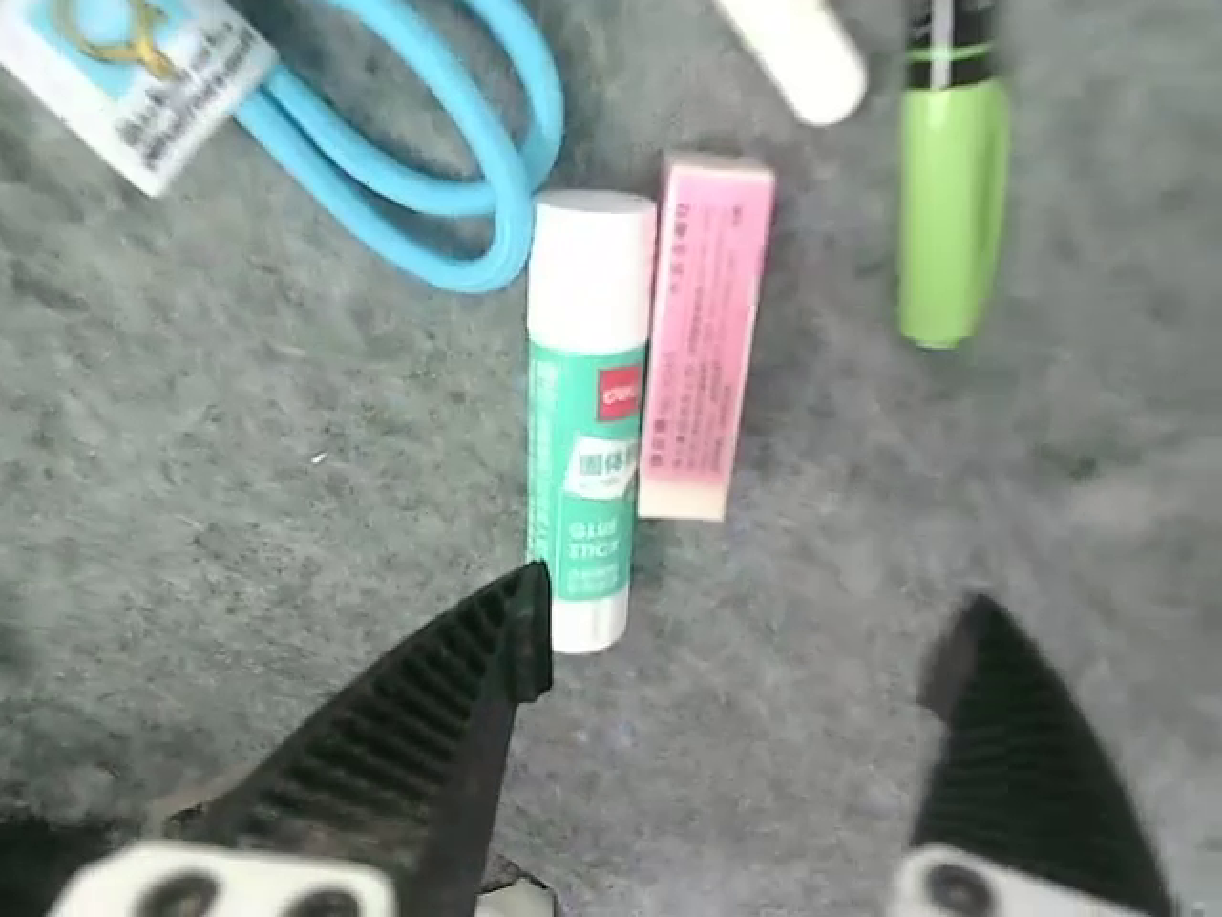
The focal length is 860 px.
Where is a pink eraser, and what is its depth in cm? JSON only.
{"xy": [705, 335], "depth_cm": 13.9}
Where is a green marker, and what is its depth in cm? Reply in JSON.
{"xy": [953, 213], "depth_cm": 13.4}
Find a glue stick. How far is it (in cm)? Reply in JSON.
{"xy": [587, 409], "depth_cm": 14.1}
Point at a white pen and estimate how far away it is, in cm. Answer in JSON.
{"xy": [800, 46], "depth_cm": 12.6}
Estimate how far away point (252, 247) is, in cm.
15.0
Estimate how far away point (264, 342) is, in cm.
15.8
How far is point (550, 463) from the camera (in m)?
0.147
